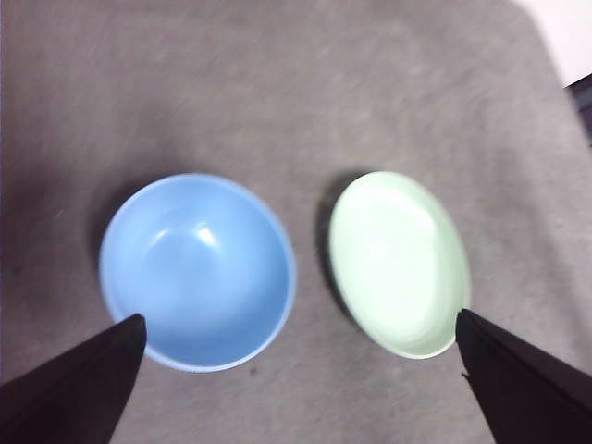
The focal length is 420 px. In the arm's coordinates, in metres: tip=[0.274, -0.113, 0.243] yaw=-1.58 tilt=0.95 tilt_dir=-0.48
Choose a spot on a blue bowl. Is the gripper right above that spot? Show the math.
Blue bowl: pixel (198, 256)
Where the gripper would land: (136, 385)
Error right in the image ≈ 0.030 m
Error up in the image ≈ 0.098 m
Image right, in the arm's axes = (cos(yaw), sin(yaw)) = (cos(-1.58), sin(-1.58)) = (-0.009, -1.000)
Image up, in the arm's axes = (-sin(yaw), cos(yaw)) = (1.000, -0.009)
Move = error right × image right + error up × image up = 0.030 × (-0.009, -1.000) + 0.098 × (1.000, -0.009) = (0.098, -0.031) m
Target = tip + move = (0.274, -0.113) + (0.098, -0.031) = (0.372, -0.144) m
Length of the move = √(0.098² + (-0.031)²) = 0.103 m
Lined up (within 0.02 m)? 0.103 ≥ 0.02, so no
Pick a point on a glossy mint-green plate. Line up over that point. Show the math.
Glossy mint-green plate: pixel (400, 265)
Where the gripper would land: (136, 385)
Error right in the image ≈ 0.257 m
Error up in the image ≈ 0.132 m
Image right, in the arm's axes = (cos(yaw), sin(yaw)) = (cos(-1.58), sin(-1.58)) = (-0.009, -1.000)
Image up, in the arm's axes = (-sin(yaw), cos(yaw)) = (1.000, -0.009)
Move = error right × image right + error up × image up = 0.257 × (-0.009, -1.000) + 0.132 × (1.000, -0.009) = (0.130, -0.258) m
Target = tip + move = (0.274, -0.113) + (0.130, -0.258) = (0.404, -0.371) m
Length of the move = √(0.130² + (-0.258)²) = 0.289 m
Lined up already (within 0.02 m)? 0.289 ≥ 0.02, so no
